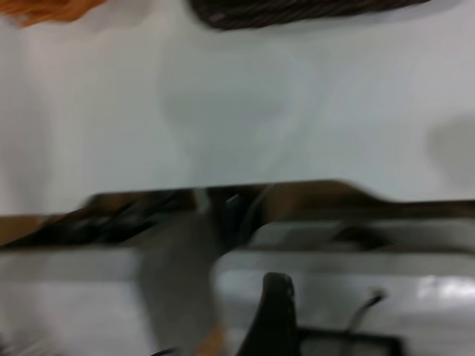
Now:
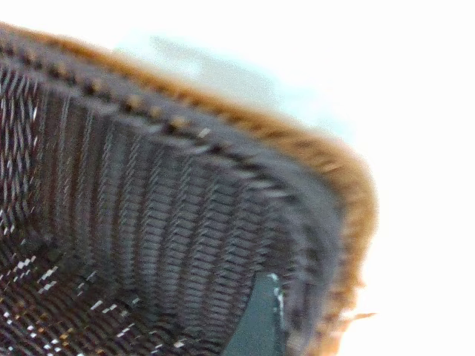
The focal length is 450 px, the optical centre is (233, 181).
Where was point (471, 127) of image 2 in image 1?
out of view
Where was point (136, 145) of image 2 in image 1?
out of view
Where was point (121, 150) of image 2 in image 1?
out of view
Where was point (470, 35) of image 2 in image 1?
out of view
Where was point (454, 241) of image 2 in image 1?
out of view
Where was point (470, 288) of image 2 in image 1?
out of view
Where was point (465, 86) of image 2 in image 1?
out of view
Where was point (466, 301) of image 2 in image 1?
out of view
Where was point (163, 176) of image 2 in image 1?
out of view
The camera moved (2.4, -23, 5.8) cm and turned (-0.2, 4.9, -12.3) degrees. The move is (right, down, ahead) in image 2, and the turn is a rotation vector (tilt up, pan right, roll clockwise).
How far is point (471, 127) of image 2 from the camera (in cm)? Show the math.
Match in image 1: out of view, so can't triangulate
Depth by eye ≈ 27.8 cm
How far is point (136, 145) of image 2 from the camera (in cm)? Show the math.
Match in image 1: out of view, so can't triangulate
Depth by eye ≈ 32.7 cm
